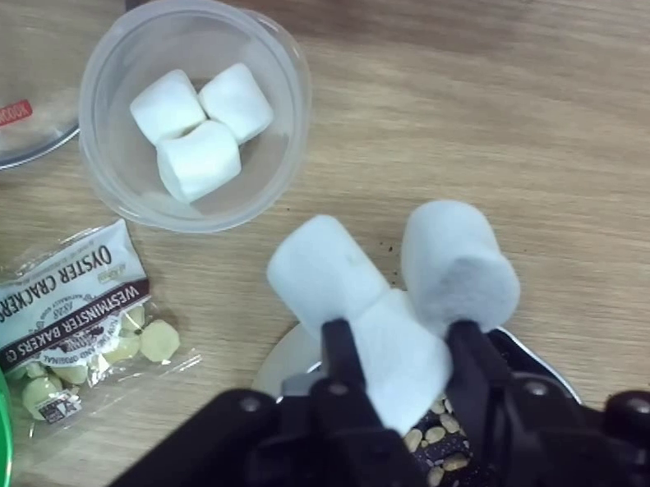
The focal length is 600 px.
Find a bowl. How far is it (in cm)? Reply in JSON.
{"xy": [195, 35], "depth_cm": 23.9}
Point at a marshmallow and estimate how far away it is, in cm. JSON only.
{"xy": [232, 99], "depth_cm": 24.6}
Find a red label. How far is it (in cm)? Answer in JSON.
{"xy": [17, 112], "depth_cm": 28.0}
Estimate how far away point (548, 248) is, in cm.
32.3
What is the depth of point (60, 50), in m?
0.291
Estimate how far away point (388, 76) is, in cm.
30.3
